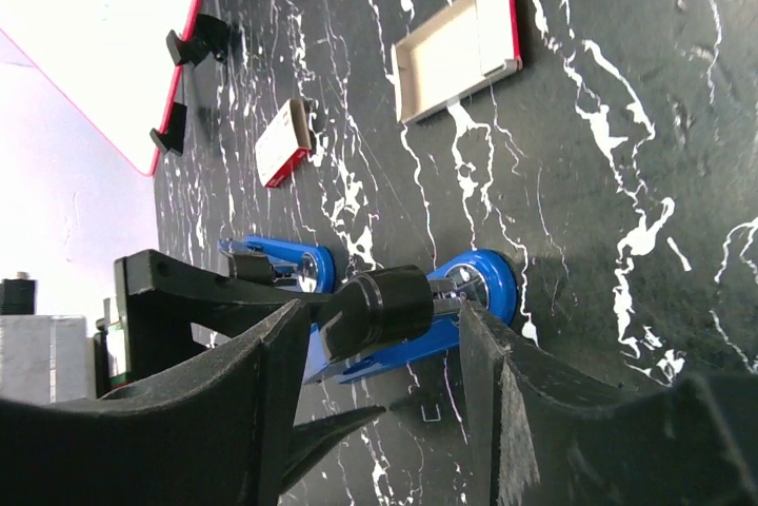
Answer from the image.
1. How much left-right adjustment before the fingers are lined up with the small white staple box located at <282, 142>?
8.0 cm to the left
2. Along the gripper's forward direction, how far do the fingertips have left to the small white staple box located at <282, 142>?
19.7 cm
